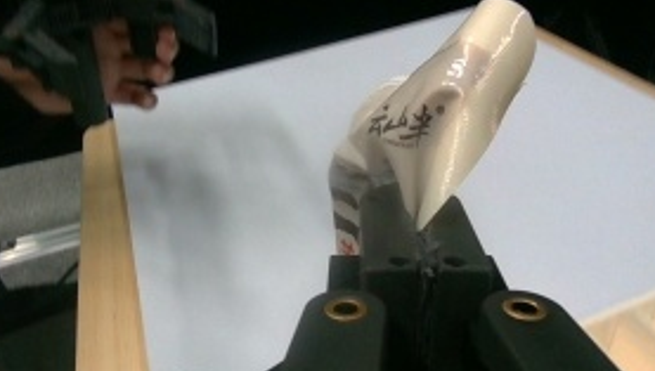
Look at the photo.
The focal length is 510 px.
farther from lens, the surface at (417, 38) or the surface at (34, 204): the surface at (34, 204)
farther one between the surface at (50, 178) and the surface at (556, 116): the surface at (50, 178)
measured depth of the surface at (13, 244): 1.51 m
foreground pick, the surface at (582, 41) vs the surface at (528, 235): the surface at (528, 235)
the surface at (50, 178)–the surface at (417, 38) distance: 1.53 m
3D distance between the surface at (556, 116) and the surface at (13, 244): 1.54 m
